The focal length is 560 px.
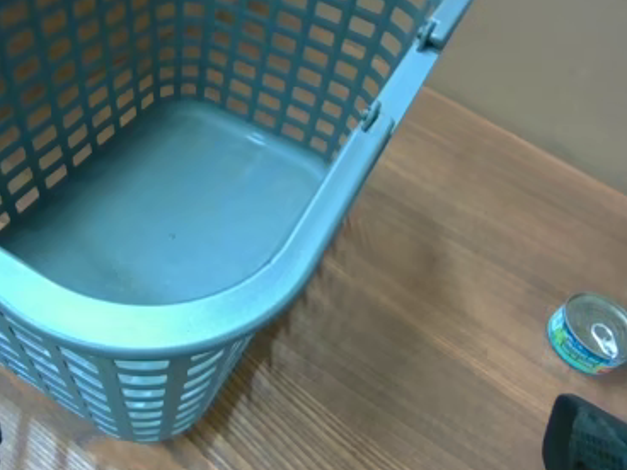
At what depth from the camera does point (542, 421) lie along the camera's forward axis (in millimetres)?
509

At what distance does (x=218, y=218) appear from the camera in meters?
0.538

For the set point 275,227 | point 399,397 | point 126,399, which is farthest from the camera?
point 275,227

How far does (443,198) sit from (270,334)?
11.35 inches

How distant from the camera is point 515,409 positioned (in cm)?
50.9

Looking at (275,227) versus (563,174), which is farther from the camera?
(563,174)

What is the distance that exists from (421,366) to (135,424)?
0.276 metres

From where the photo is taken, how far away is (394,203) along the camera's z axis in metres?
0.644

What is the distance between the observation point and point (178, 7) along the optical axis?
542 mm

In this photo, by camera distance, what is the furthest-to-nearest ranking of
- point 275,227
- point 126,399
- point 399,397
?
1. point 275,227
2. point 399,397
3. point 126,399

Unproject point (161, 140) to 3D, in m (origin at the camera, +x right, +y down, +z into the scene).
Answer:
(-0.164, -0.101, 0.581)

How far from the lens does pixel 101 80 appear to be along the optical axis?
50.0cm

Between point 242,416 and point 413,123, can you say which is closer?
point 242,416

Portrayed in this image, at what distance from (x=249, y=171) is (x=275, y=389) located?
23.4 centimetres

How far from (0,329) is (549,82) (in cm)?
69.5

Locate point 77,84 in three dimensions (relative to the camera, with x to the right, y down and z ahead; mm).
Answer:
(-208, -133, 469)

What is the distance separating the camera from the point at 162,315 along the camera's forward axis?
17.7 cm

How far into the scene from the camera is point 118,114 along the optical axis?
54.6cm

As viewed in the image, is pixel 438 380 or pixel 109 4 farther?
pixel 438 380

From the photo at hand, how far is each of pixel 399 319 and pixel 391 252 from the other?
0.081 meters

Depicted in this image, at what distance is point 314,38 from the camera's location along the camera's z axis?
52.8 cm

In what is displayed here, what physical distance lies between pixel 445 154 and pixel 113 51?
425 millimetres

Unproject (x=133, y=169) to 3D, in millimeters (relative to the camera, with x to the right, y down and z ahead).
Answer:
(-183, -66, 547)
